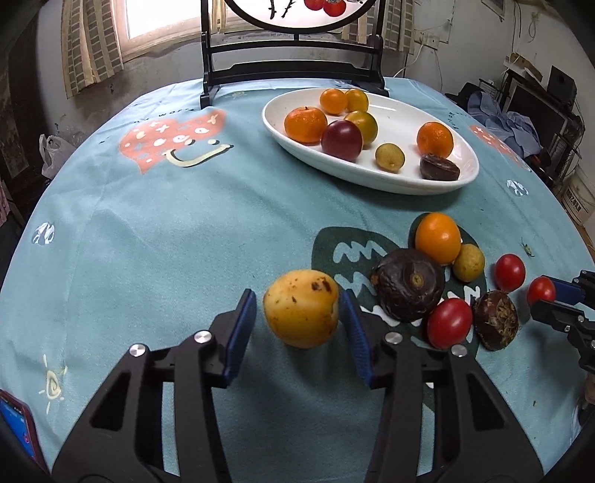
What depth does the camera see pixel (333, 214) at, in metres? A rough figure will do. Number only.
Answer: 0.16
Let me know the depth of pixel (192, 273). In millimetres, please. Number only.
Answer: 130
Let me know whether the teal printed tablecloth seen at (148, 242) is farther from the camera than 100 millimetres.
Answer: yes
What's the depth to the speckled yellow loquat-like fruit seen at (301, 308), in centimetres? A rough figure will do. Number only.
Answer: 9
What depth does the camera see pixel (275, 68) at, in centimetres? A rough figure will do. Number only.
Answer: 35
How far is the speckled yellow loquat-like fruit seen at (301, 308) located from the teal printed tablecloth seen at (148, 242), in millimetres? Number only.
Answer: 123
